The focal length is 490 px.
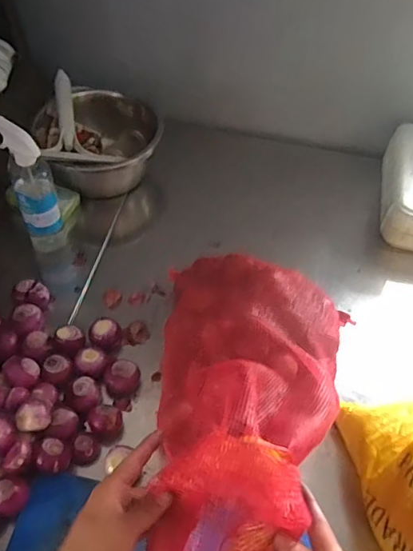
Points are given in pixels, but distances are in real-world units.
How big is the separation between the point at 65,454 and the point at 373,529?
1.328 feet

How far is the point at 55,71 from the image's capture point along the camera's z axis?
101.5 centimetres

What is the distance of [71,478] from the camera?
2.114 feet

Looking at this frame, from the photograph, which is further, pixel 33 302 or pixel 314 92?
pixel 314 92

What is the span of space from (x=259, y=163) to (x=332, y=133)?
16.8 cm

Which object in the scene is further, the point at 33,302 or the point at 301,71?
the point at 301,71

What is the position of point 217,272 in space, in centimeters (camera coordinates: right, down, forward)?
(1.6, 0.2, 75.5)

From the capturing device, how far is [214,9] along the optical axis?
1025 mm

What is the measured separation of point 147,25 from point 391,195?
0.577 m

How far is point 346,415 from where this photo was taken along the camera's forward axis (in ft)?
2.214

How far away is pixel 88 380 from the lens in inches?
27.34

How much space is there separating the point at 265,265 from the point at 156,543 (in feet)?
1.388

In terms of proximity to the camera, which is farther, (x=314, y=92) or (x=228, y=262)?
(x=314, y=92)

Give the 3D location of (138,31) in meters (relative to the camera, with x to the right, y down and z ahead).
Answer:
(-0.137, -0.469, 1.031)

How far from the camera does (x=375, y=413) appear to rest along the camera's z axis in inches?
25.98

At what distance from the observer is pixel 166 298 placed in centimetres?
84.4

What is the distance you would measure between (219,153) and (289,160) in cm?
16.4

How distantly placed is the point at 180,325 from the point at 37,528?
1.094 ft

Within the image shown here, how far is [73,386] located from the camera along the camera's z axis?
68.7 cm

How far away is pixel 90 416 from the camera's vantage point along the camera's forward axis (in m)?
0.667

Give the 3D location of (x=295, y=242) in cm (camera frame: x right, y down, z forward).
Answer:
(16.9, -5.4, 95.2)
